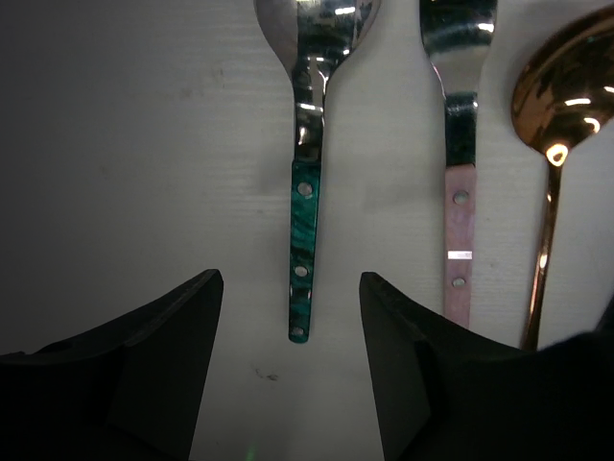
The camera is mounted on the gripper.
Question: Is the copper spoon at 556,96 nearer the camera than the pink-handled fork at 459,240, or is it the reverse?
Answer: the copper spoon

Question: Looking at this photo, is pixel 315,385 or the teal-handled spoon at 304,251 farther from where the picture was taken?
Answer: pixel 315,385

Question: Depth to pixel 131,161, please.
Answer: 17.1 cm

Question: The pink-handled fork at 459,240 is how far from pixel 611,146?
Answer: 6.5 cm

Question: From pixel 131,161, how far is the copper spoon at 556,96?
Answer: 16.7 cm

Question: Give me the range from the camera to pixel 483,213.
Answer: 16.3 cm

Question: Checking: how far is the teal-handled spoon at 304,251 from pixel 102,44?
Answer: 11.7 cm

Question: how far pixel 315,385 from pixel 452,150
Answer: 17.8 cm

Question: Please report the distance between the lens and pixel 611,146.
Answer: 14.0 cm

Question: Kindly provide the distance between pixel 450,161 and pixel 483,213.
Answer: 3.4 cm

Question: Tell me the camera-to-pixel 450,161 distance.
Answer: 14.5 cm

